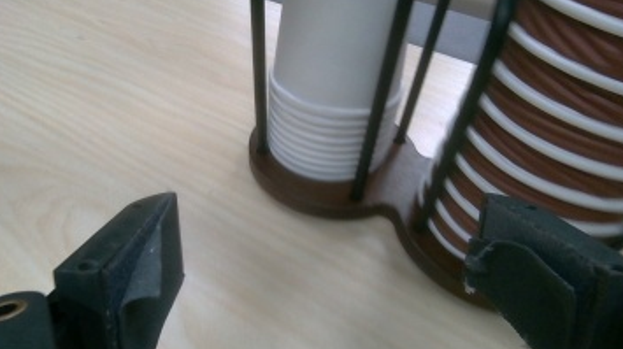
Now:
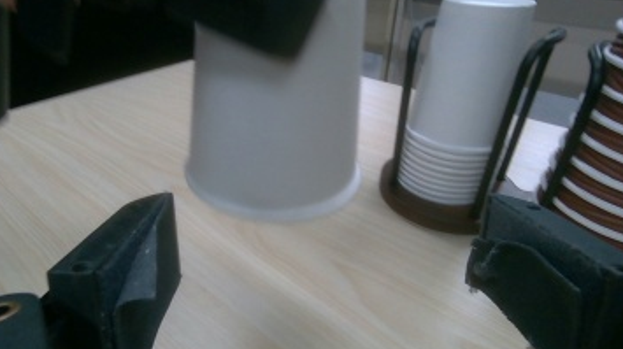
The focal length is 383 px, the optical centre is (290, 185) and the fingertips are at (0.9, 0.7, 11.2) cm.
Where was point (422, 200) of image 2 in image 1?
[295, 175]
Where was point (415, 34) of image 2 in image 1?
out of view
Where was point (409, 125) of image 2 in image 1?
[272, 76]
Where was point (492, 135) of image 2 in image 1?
[371, 94]
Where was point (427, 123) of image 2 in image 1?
[294, 77]
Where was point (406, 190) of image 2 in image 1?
[276, 161]
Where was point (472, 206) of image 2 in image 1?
[354, 182]
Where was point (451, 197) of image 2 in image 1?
[329, 171]
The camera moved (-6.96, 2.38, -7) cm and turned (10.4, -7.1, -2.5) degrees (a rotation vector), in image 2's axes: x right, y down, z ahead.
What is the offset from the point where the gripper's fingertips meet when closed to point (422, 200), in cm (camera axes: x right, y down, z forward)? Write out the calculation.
Same point in image 1: (295, 175)
Lens distortion: small
Corrected for the turn = (295, 175) rotated by (-10.4, 7.1, 2.5) degrees = (342, 247)
Parallax in x = 342 − 422 = -80 px
Pixels from centre = 342 − 290 = 52 px
Depth = (focal length × move right − pixels from centre × move ahead) ÷ parallax = (383 × (-6.96) − 52 × (-7)) ÷ (-80) = (-2665.68 − (-364)) ÷ (-80) = -2301.68 ÷ (-80) = 28.8 cm
Right of the camera = (x − centre x) × depth ÷ focal length = (422 − 290) × 28.8 ÷ 383 = 9.9 cm
Down from the camera = (y − centre y) × depth ÷ focal length = (200 − 185) × 28.8 ÷ 383 = 1.1 cm
From the fingertips = (right, down, depth) − fingertips = (9.9, 1.1, 28.8) − (0.9, 0.7, 11.2) = (9.0, 0.4, 17.6) cm
Would closing now pinch that exact spot? no
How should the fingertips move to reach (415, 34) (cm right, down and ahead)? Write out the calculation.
Same point in image 1: out of view, so can't triangulate
Depth by eye ≈ 24.8 cm
Right of the camera = (x − centre x) × depth ÷ focal length = (415 − 290) × 24.8 ÷ 383 = 8.1 cm
Down from the camera = (y − centre y) × depth ÷ focal length = (34 − 185) × 24.8 ÷ 383 = -9.8 cm
From the fingertips = (right, down, depth) − fingertips = (8.1, -9.8, 24.8) − (0.9, 0.7, 11.2) = (7.2, -10.5, 13.6) cm
Would closing now pinch that exact spot? no
